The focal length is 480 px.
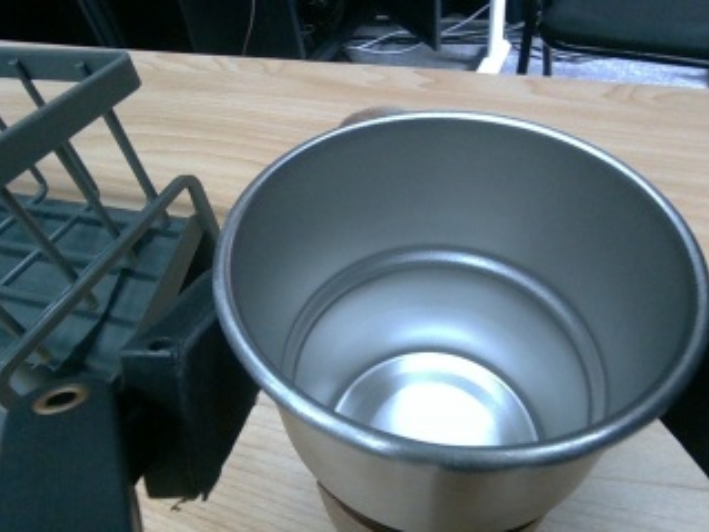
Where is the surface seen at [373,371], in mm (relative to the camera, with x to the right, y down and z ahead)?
(5, 29, 132)

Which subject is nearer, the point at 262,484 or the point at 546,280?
the point at 546,280

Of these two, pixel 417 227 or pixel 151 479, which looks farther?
pixel 417 227

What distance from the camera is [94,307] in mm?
176

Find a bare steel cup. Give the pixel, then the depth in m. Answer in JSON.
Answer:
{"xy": [459, 322], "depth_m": 0.127}

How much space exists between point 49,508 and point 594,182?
0.092 m

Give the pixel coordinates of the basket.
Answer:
(27,233)

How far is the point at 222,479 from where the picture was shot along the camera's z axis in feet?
0.522

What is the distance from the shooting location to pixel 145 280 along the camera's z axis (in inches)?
7.15

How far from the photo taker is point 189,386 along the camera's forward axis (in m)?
0.068

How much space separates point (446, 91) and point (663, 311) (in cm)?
27.9

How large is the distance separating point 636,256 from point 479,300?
44mm

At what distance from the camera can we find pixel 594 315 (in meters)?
0.094

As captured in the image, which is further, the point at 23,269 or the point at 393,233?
the point at 23,269

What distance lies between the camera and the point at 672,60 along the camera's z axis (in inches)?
28.73

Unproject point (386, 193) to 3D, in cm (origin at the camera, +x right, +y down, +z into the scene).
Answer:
(0.7, -1.6, 10.4)

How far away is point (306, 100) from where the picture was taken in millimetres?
338

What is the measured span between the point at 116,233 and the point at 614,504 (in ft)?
0.563

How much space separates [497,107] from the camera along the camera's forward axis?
299mm
